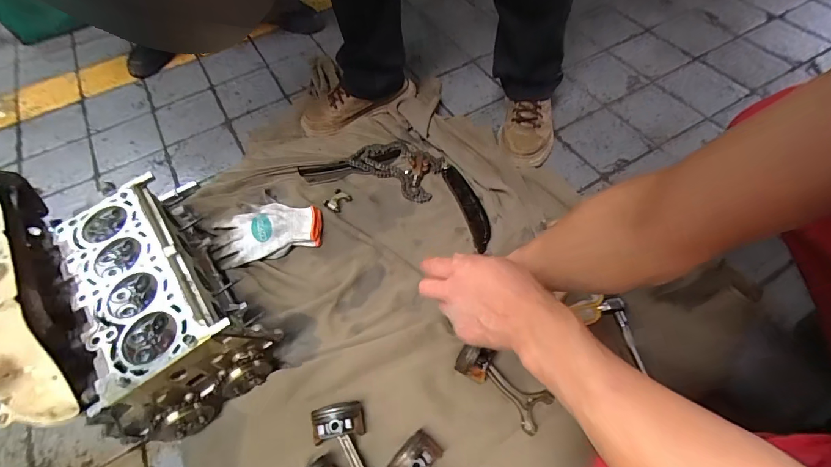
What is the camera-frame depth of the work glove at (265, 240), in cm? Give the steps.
Edges: (208, 246), (322, 219)
Real span across the line of sight: about 22.7 cm
Apparent span = sqrt((322 - 208)^2 + (246 - 219)^2) = 117 px
Focal length: about 390 px
Depth = focal length * real span / apparent span = 390 * 22.7 / 117 = 75.7 cm
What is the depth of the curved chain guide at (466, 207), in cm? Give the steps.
Edges: (449, 165), (487, 248)
Real span across the line of sight: about 18.5 cm
Apparent span = sqrt((487 - 449)^2 + (248 - 165)^2) = 91 px
Depth = focal length * real span / apparent span = 390 * 18.5 / 91 = 79.3 cm
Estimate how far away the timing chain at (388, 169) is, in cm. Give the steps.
Edges: (347, 161), (432, 197)
Real span across the line of sight: about 19.7 cm
Apparent span = sqrt((432 - 347)^2 + (197 - 161)^2) = 92 px
Depth = focal length * real span / apparent span = 390 * 19.7 / 92 = 83.5 cm
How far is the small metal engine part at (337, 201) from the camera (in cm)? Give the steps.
Edges: (328, 209), (345, 192)
Real span across the line of sight: about 5.0 cm
Apparent span = sqrt((345 - 328)^2 + (209 - 192)^2) = 24 px
Depth = focal length * real span / apparent span = 390 * 5.0 / 24 = 81.2 cm
